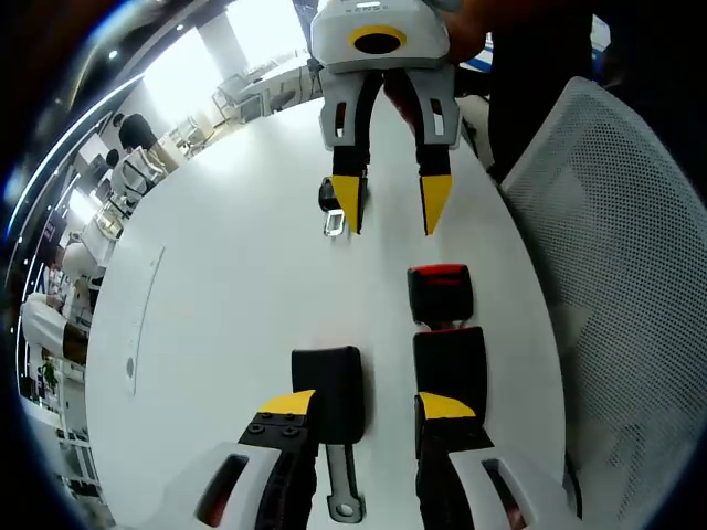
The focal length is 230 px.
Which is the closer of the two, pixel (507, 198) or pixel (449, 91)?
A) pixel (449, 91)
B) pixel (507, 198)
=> A
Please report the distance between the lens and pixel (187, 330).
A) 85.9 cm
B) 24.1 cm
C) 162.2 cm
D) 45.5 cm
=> B
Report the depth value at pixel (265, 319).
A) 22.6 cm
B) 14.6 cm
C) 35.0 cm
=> A
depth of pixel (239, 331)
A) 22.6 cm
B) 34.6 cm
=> A
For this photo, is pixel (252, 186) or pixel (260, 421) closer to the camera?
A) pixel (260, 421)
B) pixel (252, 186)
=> A
